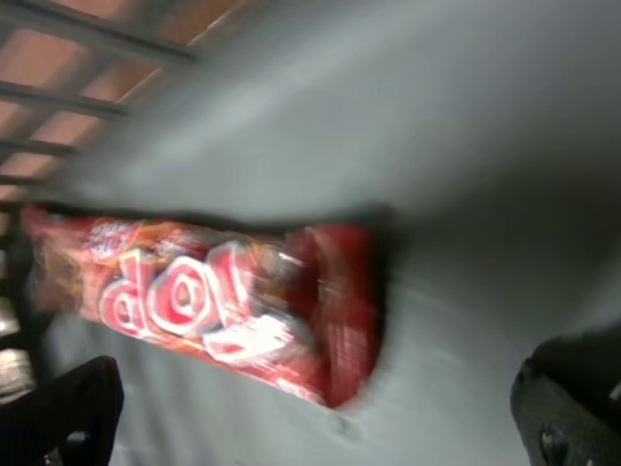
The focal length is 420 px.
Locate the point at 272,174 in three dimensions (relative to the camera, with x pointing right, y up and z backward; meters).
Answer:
(-0.011, 0.017, -0.121)

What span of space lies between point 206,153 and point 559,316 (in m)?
0.106

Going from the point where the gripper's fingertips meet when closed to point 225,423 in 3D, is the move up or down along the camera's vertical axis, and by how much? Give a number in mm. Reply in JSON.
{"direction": "down", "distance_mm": 38}

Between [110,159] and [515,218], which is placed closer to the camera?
[515,218]

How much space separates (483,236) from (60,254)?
0.540 feet

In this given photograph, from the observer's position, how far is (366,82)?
0.329 feet

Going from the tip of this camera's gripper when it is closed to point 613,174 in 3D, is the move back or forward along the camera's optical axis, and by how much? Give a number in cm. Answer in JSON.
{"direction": "back", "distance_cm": 1.7}

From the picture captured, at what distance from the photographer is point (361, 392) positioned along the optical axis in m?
0.117

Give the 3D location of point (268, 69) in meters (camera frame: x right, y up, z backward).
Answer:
(-0.011, 0.044, -0.113)

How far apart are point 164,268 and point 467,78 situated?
0.105m

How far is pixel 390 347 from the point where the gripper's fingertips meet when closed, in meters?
0.027

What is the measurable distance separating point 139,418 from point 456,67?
192mm

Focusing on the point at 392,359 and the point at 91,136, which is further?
the point at 91,136

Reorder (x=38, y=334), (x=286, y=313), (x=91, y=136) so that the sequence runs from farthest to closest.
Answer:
(x=38, y=334) > (x=91, y=136) > (x=286, y=313)

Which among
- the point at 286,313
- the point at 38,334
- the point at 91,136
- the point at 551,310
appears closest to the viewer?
the point at 551,310

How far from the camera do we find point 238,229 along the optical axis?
13.4 centimetres

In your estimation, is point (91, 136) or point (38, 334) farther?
point (38, 334)

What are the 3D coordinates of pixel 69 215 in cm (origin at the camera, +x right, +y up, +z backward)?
(-10.6, 0.8, -18.5)

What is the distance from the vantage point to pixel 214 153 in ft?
0.431

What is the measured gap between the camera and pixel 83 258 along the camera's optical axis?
165 millimetres

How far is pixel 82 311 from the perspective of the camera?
171 millimetres

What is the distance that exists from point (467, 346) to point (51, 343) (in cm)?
21.6

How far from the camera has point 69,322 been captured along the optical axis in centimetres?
21.4

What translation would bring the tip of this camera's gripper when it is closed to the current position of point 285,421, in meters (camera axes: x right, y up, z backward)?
(-0.009, -0.029, -0.044)

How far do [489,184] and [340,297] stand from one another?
4.4 centimetres

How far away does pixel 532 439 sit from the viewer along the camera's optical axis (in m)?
0.087

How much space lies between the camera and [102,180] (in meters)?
0.166
